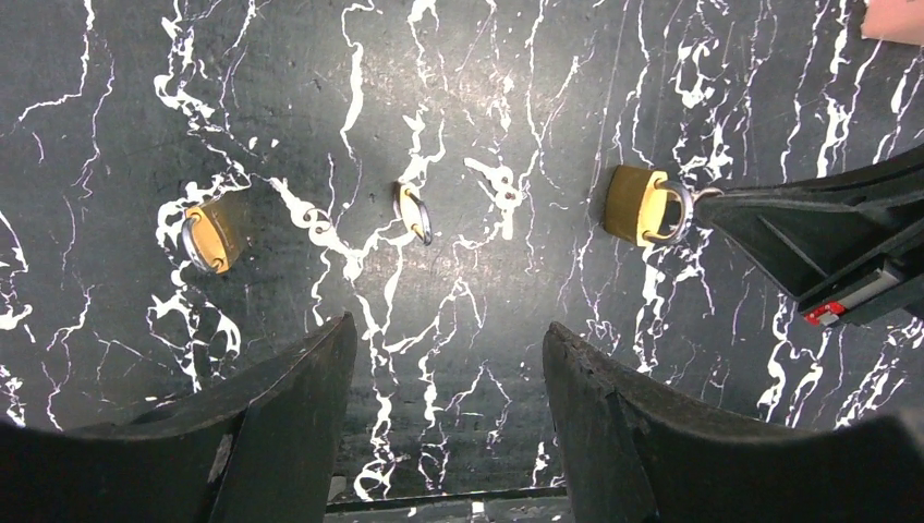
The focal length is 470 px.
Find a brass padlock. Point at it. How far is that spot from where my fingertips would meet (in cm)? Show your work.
Where the fingertips would meet: at (446, 322), depth ~ 14.9 cm
Brass padlock: at (216, 223), depth ~ 25.1 cm
Forward = object depth - fingertip depth = 25.1 - 14.9 = 10.2 cm
Right of the fingertips ~ -12.5 cm
Down from the fingertips ~ -4.0 cm
Straight-line distance = sqrt(forward**2 + right**2 + down**2) = sqrt(10.2**2 + (-12.5)**2 + (-4.0)**2) = 16.6 cm
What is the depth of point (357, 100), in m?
0.273
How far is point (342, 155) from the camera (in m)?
0.279
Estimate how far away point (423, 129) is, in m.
0.286
